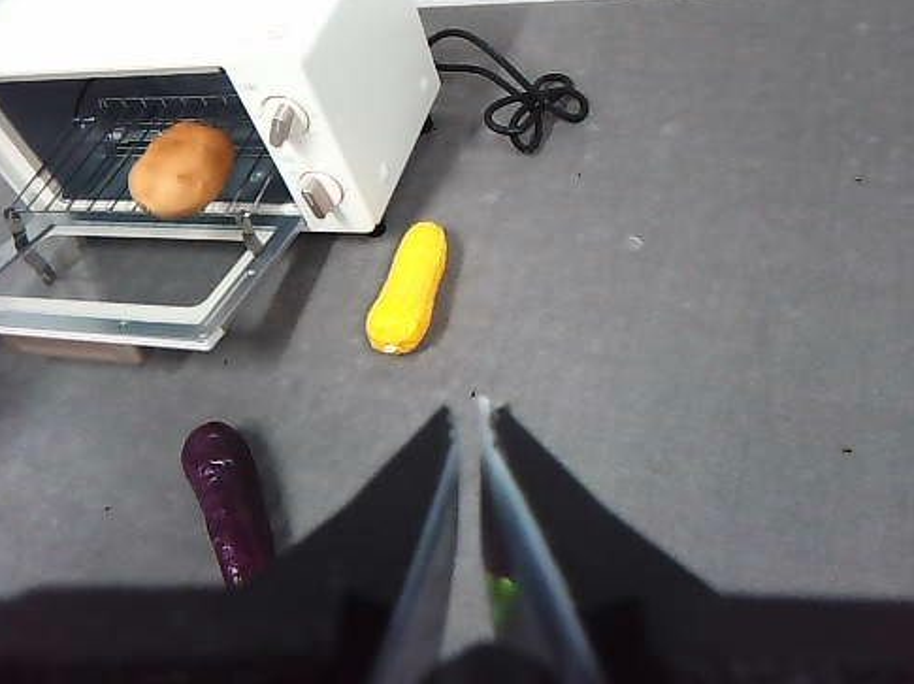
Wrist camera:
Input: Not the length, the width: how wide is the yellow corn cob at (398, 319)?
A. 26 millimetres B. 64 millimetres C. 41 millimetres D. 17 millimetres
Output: C.
